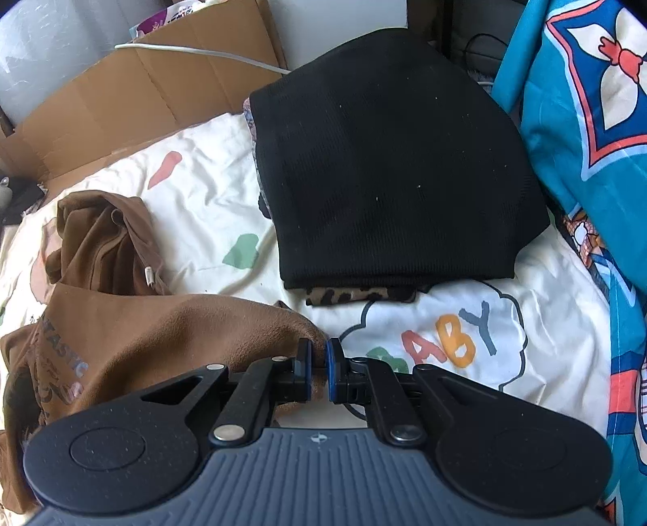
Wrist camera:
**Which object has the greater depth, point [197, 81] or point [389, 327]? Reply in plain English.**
Comparing how far point [197, 81] and point [389, 327] are from the camera, the farther is point [197, 81].

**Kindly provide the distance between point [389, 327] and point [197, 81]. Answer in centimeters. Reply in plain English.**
The vector from point [389, 327] to point [197, 81] has a length of 48.3 cm.

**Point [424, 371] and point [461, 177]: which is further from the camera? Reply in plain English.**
Of the pair point [424, 371] and point [461, 177], the one farther out is point [461, 177].

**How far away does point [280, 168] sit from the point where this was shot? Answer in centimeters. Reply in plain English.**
Point [280, 168] has a depth from the camera of 23.5 cm.

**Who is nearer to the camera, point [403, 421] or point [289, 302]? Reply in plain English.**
Of point [403, 421] and point [289, 302], nearest the camera position is point [403, 421].

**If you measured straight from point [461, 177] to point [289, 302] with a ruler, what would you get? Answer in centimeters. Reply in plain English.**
The estimated distance from point [289, 302] to point [461, 177] is 18.9 cm.

